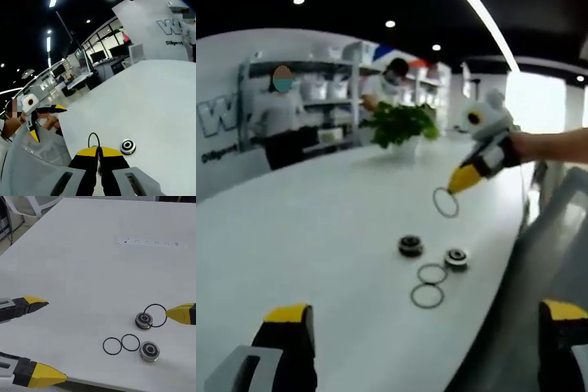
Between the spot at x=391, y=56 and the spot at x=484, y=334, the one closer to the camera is the spot at x=484, y=334.
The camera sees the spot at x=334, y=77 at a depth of 8.4 feet.
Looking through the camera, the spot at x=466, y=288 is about 0.8 feet away.
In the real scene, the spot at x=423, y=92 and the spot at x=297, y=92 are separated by 9.0 feet, point to point.
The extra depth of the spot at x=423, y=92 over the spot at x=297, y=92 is 6.2 feet.
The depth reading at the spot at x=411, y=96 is 11.7 feet.
